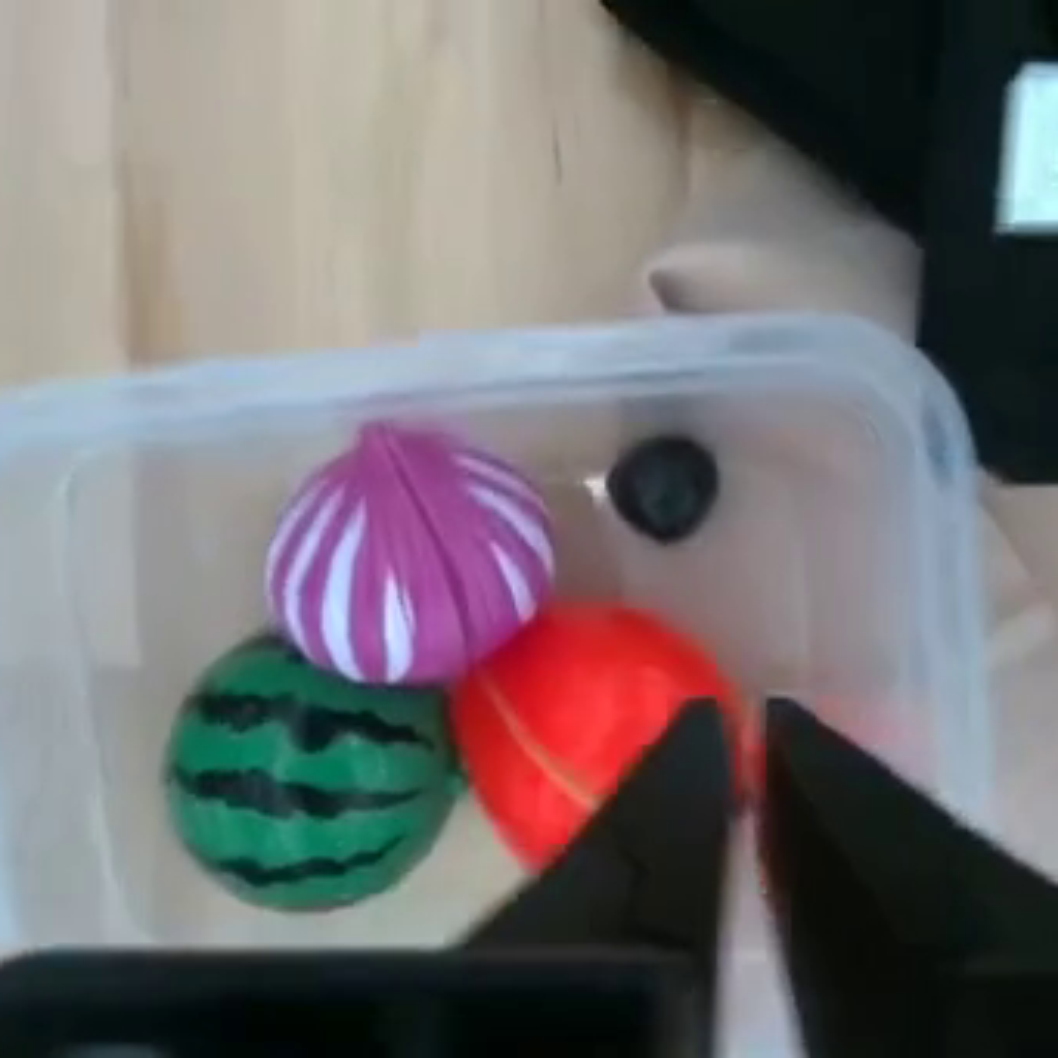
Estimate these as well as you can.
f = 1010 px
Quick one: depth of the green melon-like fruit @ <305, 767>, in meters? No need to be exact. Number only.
0.18
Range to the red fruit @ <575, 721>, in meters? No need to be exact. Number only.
0.19
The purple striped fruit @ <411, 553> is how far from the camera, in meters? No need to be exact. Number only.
0.17
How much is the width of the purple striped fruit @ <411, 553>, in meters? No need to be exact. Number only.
0.05
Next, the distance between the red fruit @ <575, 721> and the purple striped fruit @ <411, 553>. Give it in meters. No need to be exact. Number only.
0.04
